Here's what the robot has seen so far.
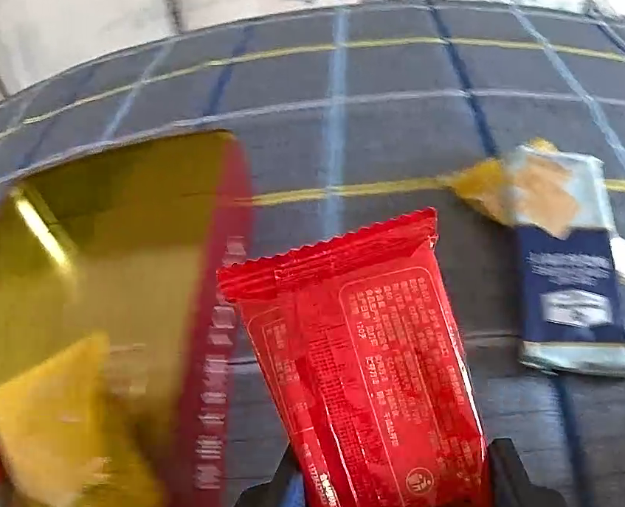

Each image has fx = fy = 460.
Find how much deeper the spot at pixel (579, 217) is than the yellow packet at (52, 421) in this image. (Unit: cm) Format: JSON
{"answer_cm": 3.7}

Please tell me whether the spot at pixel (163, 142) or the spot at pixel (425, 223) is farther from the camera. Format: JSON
{"answer": "spot at pixel (163, 142)"}

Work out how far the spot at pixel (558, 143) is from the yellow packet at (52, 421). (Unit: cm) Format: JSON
{"answer_cm": 33.7}

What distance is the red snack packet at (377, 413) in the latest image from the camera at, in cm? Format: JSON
{"answer_cm": 9.8}

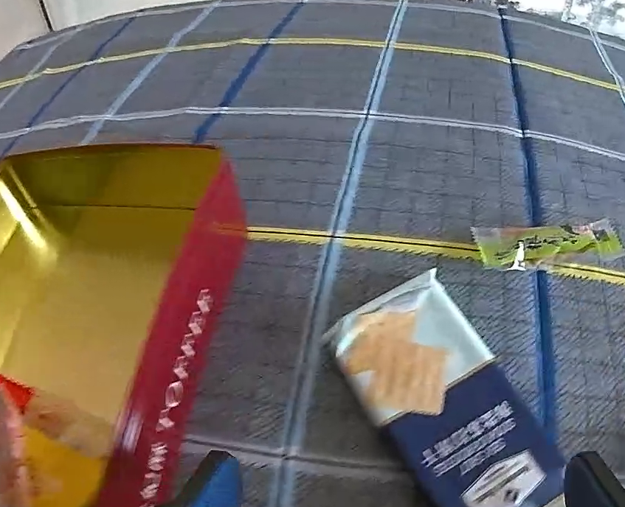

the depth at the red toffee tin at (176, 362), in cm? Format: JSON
{"answer_cm": 16.4}

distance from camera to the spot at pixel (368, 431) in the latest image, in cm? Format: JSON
{"answer_cm": 16.6}

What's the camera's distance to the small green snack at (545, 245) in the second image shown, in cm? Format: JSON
{"answer_cm": 19.6}

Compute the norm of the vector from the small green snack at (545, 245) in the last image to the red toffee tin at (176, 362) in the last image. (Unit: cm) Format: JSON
{"answer_cm": 17.2}

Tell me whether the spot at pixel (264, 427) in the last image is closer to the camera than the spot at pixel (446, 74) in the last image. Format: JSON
{"answer": true}

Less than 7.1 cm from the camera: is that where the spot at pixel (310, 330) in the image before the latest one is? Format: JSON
{"answer": false}

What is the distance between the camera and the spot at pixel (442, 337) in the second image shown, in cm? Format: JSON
{"answer_cm": 17.0}

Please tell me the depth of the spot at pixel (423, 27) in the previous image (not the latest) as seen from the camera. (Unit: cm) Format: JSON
{"answer_cm": 42.8}

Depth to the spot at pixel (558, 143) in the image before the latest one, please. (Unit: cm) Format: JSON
{"answer_cm": 28.1}

